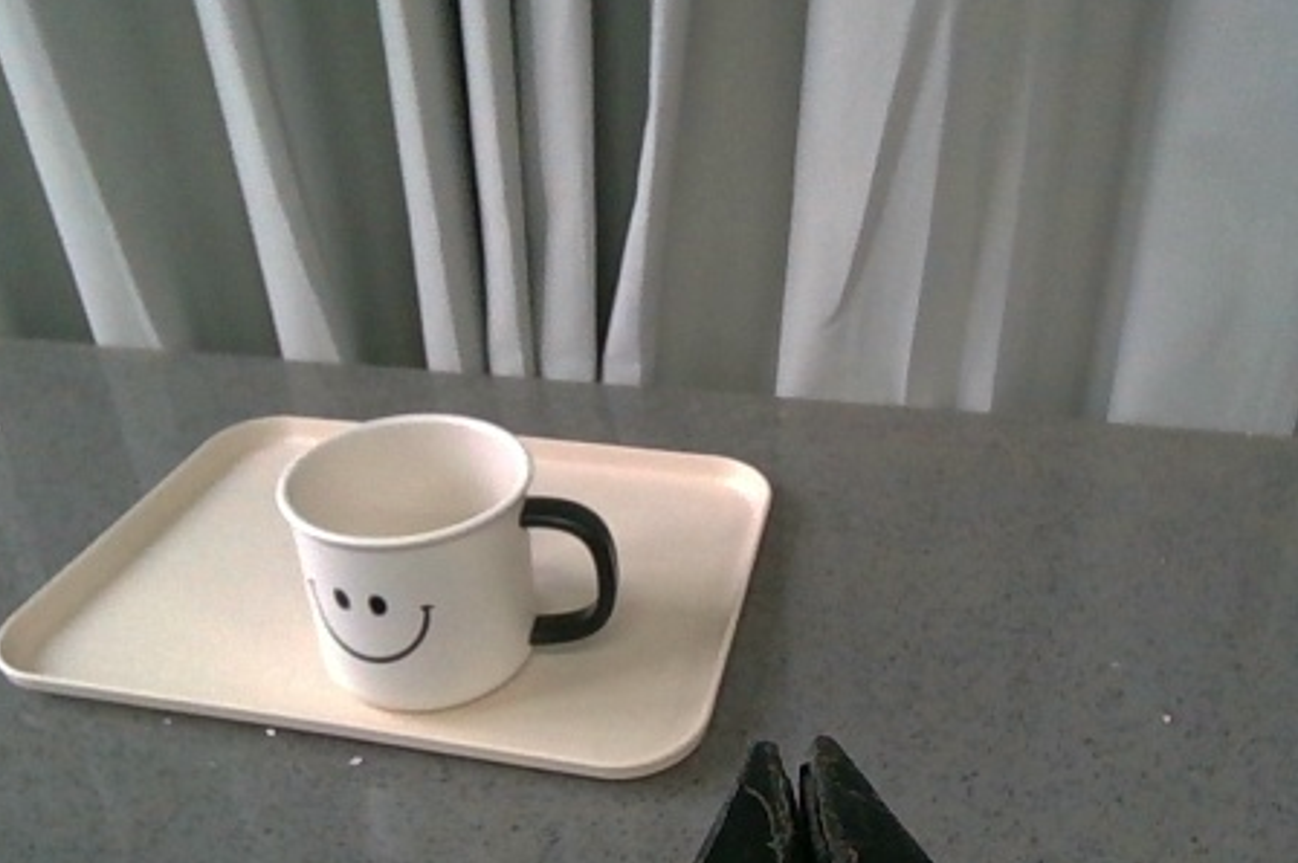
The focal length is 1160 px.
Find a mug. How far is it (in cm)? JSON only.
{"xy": [407, 508], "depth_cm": 47.0}
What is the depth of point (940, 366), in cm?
65.5
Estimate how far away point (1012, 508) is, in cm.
57.9
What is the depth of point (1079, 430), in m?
0.652
